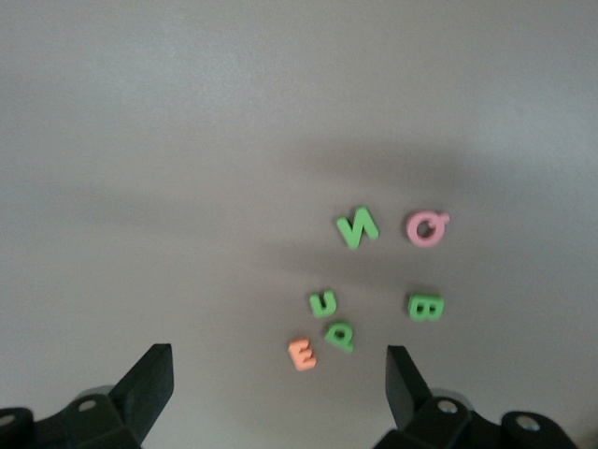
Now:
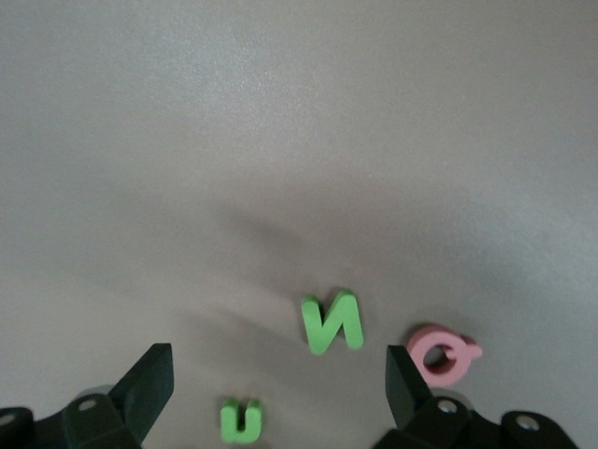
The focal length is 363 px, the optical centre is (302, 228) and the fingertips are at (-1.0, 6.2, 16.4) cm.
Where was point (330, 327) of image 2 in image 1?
[357, 230]
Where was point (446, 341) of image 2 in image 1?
[426, 217]
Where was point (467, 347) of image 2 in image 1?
[440, 216]
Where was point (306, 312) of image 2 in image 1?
[340, 226]
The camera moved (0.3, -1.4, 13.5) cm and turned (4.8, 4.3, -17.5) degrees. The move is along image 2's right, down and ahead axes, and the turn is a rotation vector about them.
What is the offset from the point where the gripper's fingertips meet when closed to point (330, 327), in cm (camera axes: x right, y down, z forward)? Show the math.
Match in image 1: (357, 230)
Lens distortion: small
With the camera's turn undone = (357, 230) rotated by (-4.8, -4.3, 17.5) degrees = (322, 272)
Disparity in y = 272 - 327 = -55 px
Pixels from centre = 272 - 228 = 44 px
Depth = (focal length · move down - pixels from centre · move ahead) / disparity = (363 · (-1.4) - 44 · 13.5) / (-55) = (-508.2 - 594) / (-55) = -1102.2 / (-55) = 20.0 cm
Right of the camera = (x - centre x) · depth / focal length = (330 - 302) · 20.0 / 363 = 1.5 cm
Down from the camera = (y - centre y) · depth / focal length = (327 - 228) · 20.0 / 363 = 5.5 cm
From the fingertips = (right, down, depth) - fingertips = (1.5, 5.5, 20.0) - (-1.0, 6.2, 16.4) = (2.5, -0.7, 3.6) cm
Is that point where the fingertips would close? no
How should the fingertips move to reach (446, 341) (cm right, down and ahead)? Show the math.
Match in image 1: (426, 217)
Lens distortion: small
With the camera's turn undone = (426, 217) rotated by (-4.8, -4.3, 17.5) degrees = (390, 280)
Disparity in y = 280 - 341 = -61 px
Pixels from centre = 280 - 228 = 52 px
Depth = (focal length · move down - pixels from centre · move ahead) / disparity = (363 · (-1.4) - 52 · 13.5) / (-61) = (-508.2 - 702) / (-61) = -1210.2 / (-61) = 19.8 cm
Right of the camera = (x - centre x) · depth / focal length = (446 - 302) · 19.8 / 363 = 7.9 cm
Down from the camera = (y - centre y) · depth / focal length = (341 - 228) · 19.8 / 363 = 6.2 cm
From the fingertips = (right, down, depth) - fingertips = (7.9, 6.2, 19.8) - (-1.0, 6.2, 16.4) = (8.9, 0.0, 3.4) cm
Is that point where the fingertips would close? no
